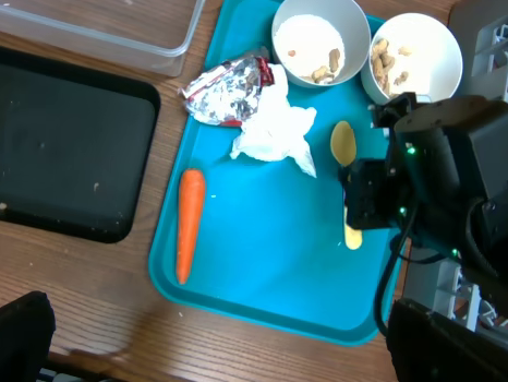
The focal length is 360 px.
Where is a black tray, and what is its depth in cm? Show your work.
Position in the image: (24, 131)
Edge pixels: (1, 219), (39, 57)
Size in the image = √((39 − 1)² + (219 − 57)²) = 166 px
True size ≈ 19.7 cm
Distance from the camera = focal length × true size ÷ size in the image = 360 × 19.7 ÷ 166 = 42.7 cm
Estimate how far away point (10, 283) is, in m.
0.413
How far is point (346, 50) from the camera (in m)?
0.449
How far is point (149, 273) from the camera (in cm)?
41.5
